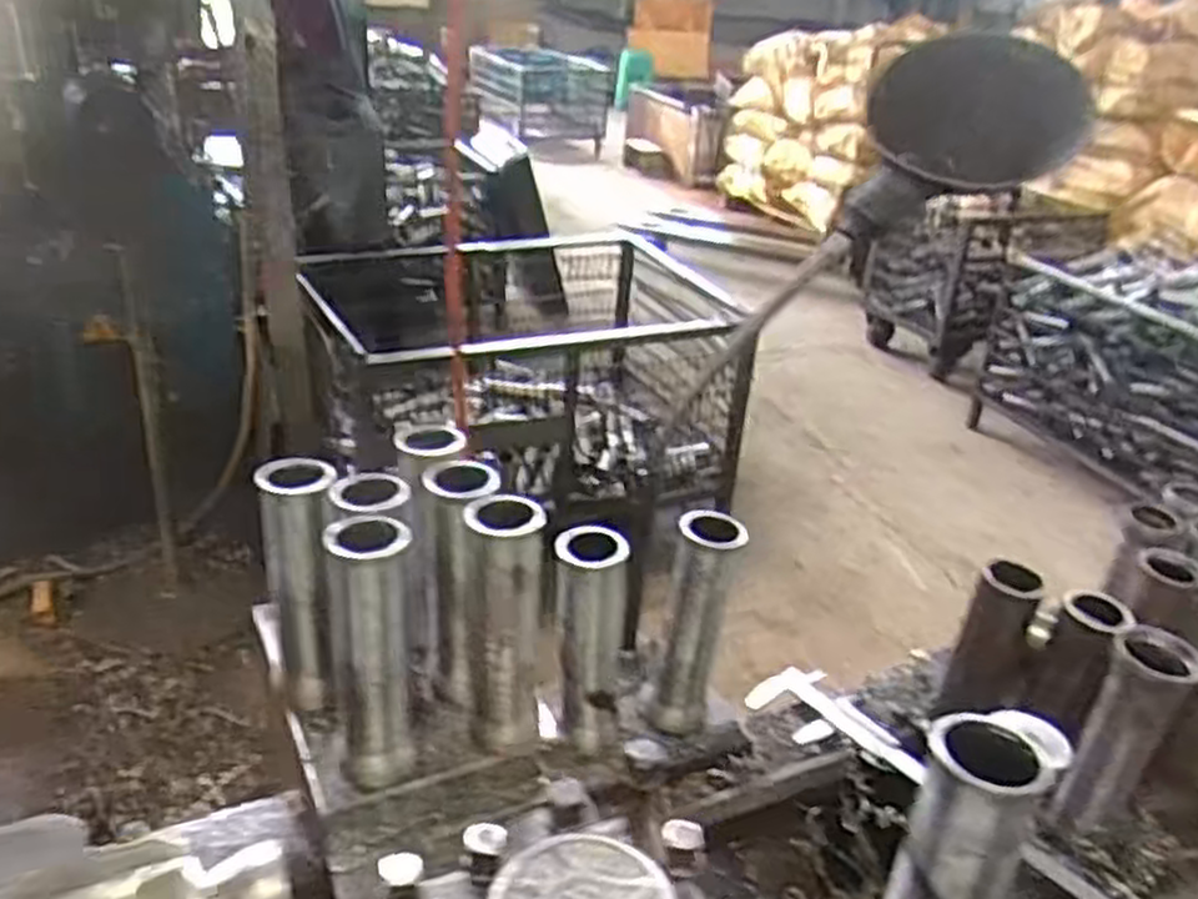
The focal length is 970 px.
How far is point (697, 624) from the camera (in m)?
0.780
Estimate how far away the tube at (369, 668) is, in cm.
66.7
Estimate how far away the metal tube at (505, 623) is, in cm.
70.8
